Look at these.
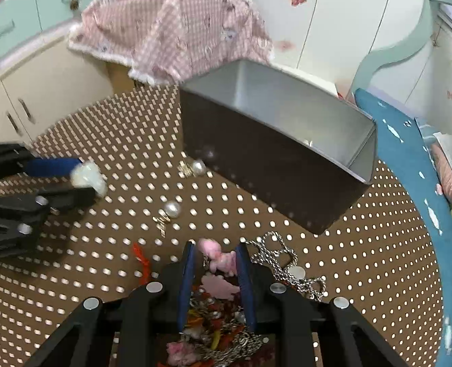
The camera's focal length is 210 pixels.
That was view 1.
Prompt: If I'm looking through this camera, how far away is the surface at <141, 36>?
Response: The camera is 0.600 metres from the surface at <141, 36>.

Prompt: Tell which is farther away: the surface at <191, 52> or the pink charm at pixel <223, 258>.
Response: The surface at <191, 52> is further away.

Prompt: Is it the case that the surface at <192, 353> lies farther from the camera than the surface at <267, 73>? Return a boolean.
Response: false

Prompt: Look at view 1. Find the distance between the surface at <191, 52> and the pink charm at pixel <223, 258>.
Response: roughly 0.778 metres

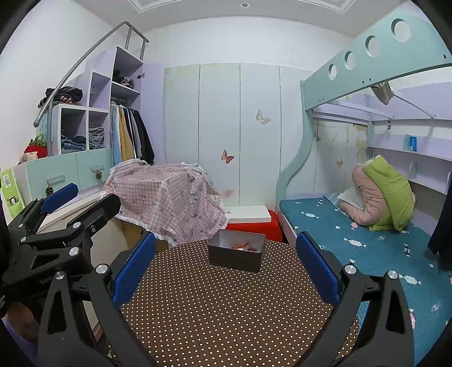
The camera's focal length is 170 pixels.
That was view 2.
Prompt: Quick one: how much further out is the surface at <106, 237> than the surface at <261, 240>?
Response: Close to 0.426 metres.

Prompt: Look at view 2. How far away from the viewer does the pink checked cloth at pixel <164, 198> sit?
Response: Approximately 0.946 metres.

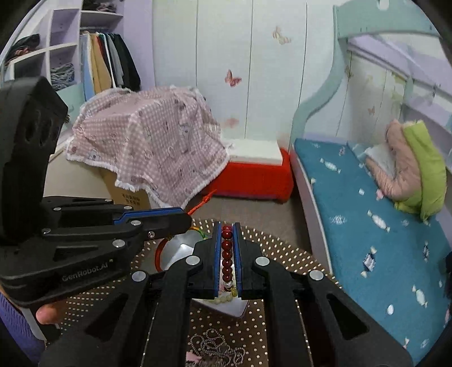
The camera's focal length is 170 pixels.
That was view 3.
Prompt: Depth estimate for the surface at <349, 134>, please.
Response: About 1.201 metres.

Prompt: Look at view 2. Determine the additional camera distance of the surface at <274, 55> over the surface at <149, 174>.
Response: About 0.269 metres further away.

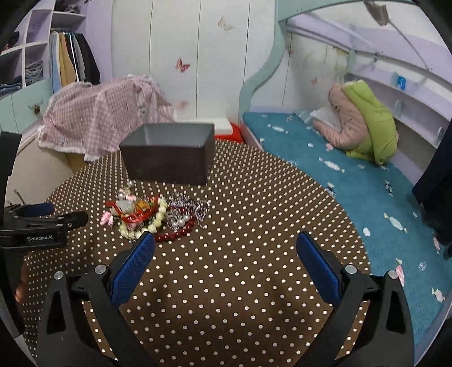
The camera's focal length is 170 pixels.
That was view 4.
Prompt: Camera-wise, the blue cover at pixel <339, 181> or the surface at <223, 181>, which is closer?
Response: Looks like the surface at <223, 181>.

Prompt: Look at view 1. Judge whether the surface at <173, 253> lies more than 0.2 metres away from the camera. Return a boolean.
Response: false

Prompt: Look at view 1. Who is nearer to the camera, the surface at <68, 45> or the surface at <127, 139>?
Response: Closer: the surface at <127, 139>

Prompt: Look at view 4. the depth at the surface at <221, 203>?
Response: It's roughly 0.242 metres from the lens.

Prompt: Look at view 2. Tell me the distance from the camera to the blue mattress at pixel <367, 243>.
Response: 0.817 metres or so.

